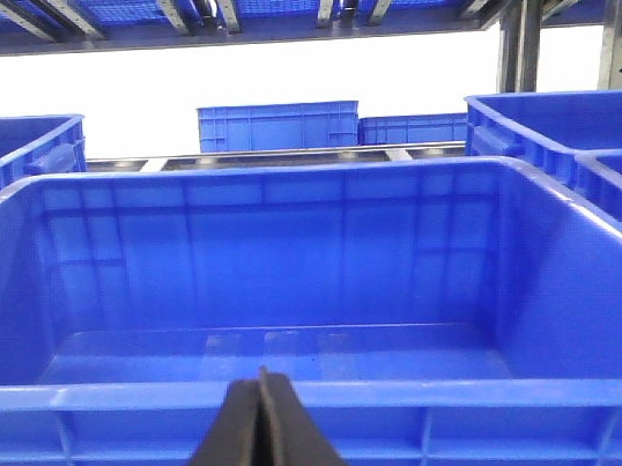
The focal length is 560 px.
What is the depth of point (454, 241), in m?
0.50
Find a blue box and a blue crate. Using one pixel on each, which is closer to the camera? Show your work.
Blue box: pixel (430, 127), depth ≈ 168.0 cm
Blue crate: pixel (317, 124), depth ≈ 143.9 cm
Compare the depths: 143.9 < 168.0
Closer: blue crate
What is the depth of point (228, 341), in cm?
52.5
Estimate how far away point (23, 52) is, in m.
2.03
